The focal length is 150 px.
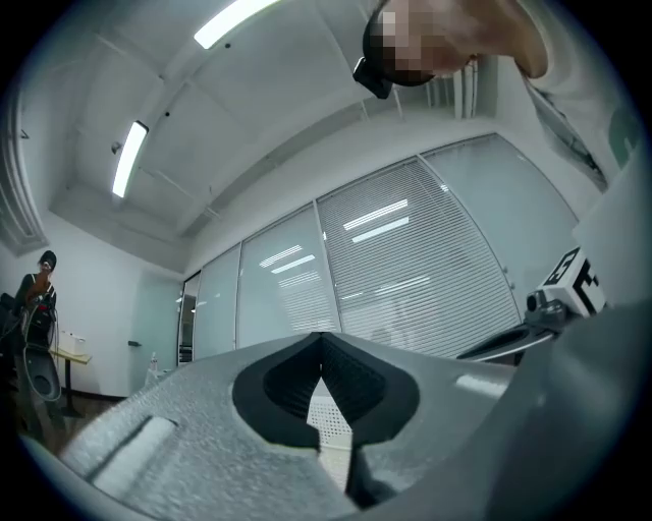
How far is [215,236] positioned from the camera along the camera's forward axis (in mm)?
2451

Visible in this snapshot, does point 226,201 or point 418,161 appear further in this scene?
point 226,201

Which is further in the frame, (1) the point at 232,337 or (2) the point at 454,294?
(1) the point at 232,337

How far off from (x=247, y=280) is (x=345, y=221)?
123.5cm

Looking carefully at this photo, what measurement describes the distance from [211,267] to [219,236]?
570 millimetres

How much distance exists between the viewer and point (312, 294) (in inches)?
47.06

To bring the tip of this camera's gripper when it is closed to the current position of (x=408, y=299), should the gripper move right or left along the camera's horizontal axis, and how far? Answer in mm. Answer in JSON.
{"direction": "right", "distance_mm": 516}

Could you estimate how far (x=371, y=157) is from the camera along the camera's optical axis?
57.10 inches

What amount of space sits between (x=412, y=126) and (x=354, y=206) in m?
1.381

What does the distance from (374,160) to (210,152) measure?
90.62 inches

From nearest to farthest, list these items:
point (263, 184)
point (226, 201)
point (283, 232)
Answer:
1. point (283, 232)
2. point (263, 184)
3. point (226, 201)

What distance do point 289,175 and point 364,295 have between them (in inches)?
75.48

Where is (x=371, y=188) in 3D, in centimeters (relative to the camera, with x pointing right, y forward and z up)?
(43.2, 133.1, 66.1)

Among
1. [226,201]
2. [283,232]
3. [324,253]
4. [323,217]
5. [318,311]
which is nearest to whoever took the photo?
[318,311]

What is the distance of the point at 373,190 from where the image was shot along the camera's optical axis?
1314mm

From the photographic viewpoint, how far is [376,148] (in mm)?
1474

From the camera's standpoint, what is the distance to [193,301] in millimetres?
2567

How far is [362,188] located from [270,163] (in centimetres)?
178.5

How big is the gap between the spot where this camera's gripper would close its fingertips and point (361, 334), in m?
0.959

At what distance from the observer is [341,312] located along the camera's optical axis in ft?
3.414

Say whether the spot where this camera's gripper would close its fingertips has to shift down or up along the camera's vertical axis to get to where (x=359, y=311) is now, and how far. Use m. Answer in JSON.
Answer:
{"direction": "down", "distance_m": 0.302}

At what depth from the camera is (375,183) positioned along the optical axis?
4.371ft

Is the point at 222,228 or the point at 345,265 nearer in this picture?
the point at 345,265

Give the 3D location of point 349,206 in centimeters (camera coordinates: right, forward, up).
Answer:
(22.9, 136.1, 49.2)

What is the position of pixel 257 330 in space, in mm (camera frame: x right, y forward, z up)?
(-635, 1301, -667)

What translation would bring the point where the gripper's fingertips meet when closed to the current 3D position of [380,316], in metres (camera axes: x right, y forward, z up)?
(0.349, 0.813, -0.319)

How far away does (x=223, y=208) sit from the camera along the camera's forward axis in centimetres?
276.2
